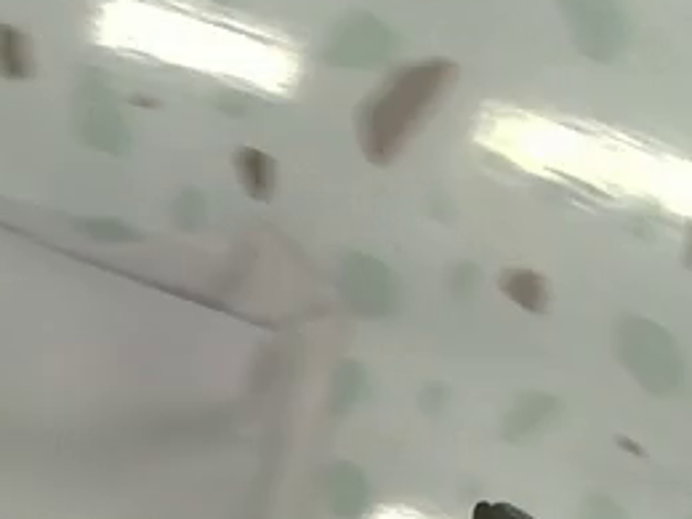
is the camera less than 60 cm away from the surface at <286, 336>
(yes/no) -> yes
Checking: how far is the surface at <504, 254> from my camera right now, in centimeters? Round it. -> 25 cm
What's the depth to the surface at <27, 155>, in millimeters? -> 251 mm
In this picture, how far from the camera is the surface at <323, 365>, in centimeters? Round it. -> 25 cm
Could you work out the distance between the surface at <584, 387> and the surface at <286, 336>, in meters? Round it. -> 0.07 m
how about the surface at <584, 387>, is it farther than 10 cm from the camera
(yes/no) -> yes
